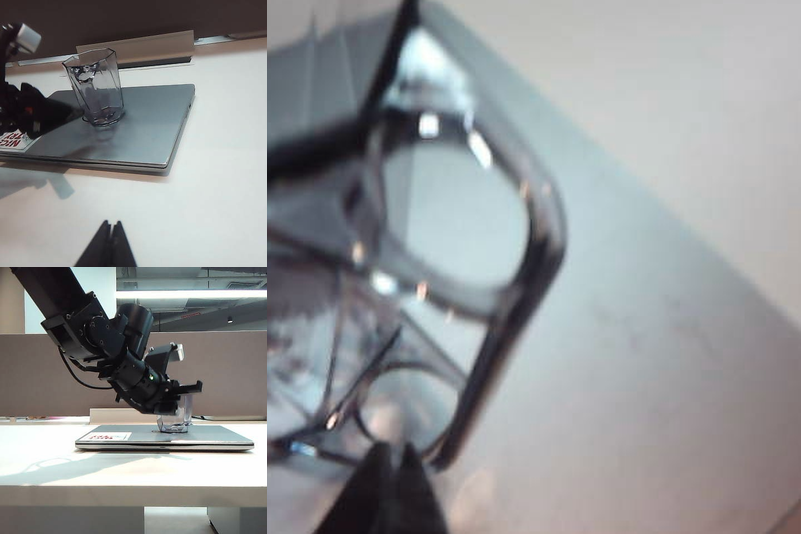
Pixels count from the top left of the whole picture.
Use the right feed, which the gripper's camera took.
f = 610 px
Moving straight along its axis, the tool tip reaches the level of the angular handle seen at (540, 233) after 4 inches.
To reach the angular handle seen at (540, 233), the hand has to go right.
